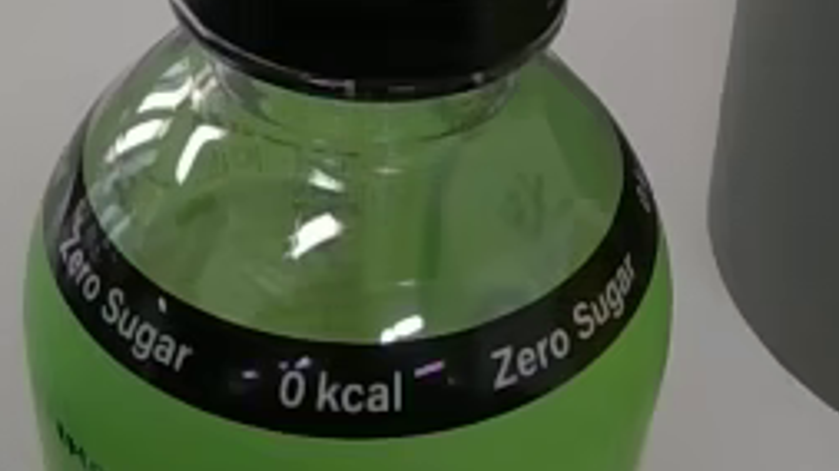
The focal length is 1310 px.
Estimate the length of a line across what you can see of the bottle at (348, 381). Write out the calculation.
Physical span ≈ 5.7 cm
Edge pixels: (26, 289), (635, 463)
Apparent span = √((635 − 26)² + (463 − 289)²) = 633 px
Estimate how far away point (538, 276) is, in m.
0.10
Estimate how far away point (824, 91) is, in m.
0.28
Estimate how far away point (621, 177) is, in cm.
11.6
